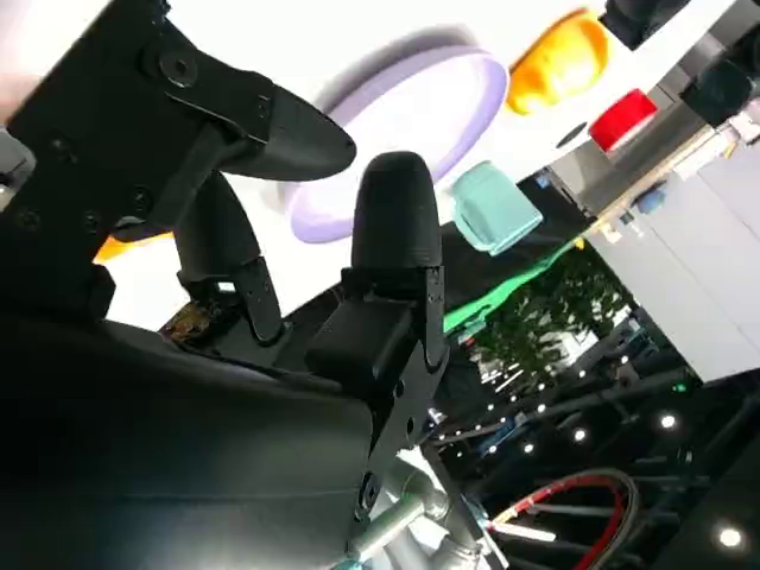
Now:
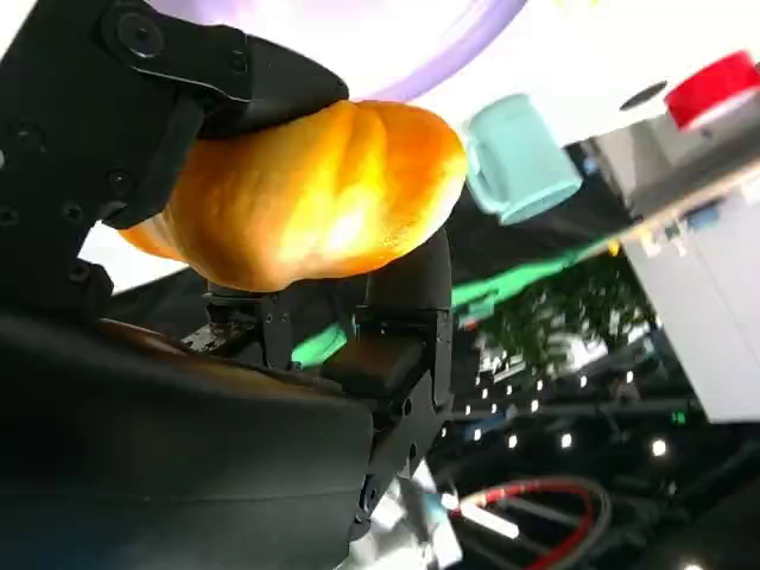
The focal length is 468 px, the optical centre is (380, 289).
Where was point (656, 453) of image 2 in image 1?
[666, 426]
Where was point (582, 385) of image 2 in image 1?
[581, 376]
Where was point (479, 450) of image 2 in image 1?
[498, 463]
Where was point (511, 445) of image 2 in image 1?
[527, 450]
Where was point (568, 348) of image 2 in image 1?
[560, 344]
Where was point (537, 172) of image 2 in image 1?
[510, 216]
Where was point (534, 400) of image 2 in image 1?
[540, 403]
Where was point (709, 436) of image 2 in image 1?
[710, 399]
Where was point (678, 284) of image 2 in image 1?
[644, 264]
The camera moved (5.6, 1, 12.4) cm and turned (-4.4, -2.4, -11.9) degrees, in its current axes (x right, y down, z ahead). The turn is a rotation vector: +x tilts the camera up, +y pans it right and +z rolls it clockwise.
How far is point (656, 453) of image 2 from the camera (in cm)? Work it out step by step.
In image 1: (666, 426)
Lens distortion: small
Without the rotation = (666, 426) rotated by (4.4, 2.4, 11.9) degrees = (655, 449)
Shift in y = 449 − 453 = -4 px, too small to triangulate
Depth ≈ 398.9 cm
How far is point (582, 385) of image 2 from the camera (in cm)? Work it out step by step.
In image 1: (581, 376)
Lens distortion: small
Without the rotation = (581, 376) rotated by (4.4, 2.4, 11.9) degrees = (583, 382)
Shift in y = 382 − 385 = -3 px, too small to triangulate
Depth ≈ 430.8 cm
